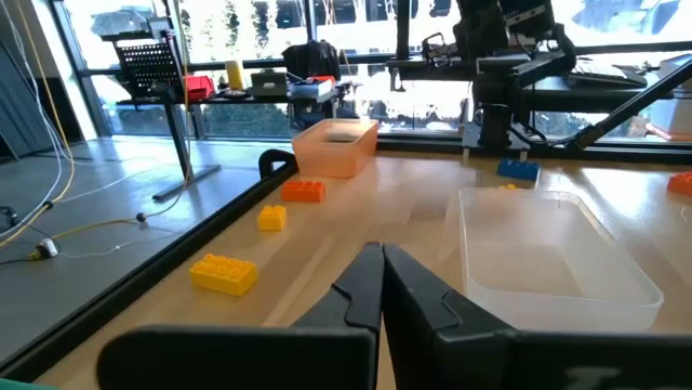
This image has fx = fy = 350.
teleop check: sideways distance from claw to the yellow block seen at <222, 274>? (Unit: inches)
left 5.6
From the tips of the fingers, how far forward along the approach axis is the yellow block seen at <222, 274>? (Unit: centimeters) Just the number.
21.8
